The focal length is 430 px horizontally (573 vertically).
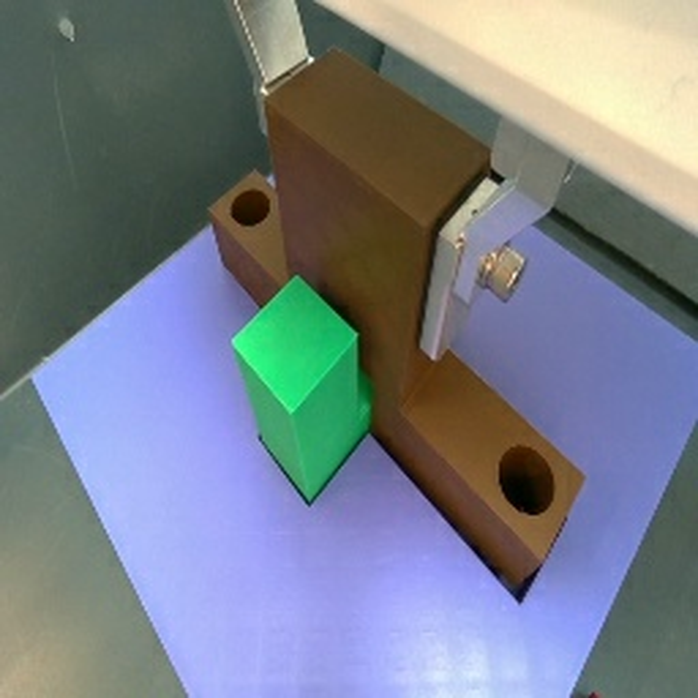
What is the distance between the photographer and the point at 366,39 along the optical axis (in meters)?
0.36

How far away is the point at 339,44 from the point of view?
34.7 cm

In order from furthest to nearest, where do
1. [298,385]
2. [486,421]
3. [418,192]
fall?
[486,421]
[298,385]
[418,192]

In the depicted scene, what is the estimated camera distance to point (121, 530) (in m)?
0.17

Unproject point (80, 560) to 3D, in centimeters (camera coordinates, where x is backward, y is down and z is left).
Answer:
(-21.4, 8.1, 13.3)

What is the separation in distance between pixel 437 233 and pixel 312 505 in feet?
0.33

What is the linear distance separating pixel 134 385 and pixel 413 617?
14.3 cm

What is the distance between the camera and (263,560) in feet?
0.53

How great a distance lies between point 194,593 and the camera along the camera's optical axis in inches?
6.19

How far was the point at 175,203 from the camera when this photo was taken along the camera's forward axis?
0.984 feet

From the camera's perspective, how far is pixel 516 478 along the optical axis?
0.17m

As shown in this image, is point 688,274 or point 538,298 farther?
point 688,274

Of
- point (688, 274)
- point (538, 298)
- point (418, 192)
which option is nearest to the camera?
point (418, 192)

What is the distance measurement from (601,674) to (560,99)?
0.662ft

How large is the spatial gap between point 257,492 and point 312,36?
0.897 feet

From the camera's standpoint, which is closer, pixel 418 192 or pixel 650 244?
pixel 418 192

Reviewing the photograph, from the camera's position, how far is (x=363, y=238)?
122 millimetres

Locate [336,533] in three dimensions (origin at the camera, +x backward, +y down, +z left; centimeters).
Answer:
(-16.6, 5.4, 0.2)

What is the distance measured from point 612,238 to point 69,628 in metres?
0.36

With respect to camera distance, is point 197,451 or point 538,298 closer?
point 197,451

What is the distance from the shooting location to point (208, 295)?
21.9 centimetres

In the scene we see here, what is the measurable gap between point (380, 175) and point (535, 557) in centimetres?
10.3

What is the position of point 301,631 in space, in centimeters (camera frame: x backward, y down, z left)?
(-15.1, 7.6, 1.4)
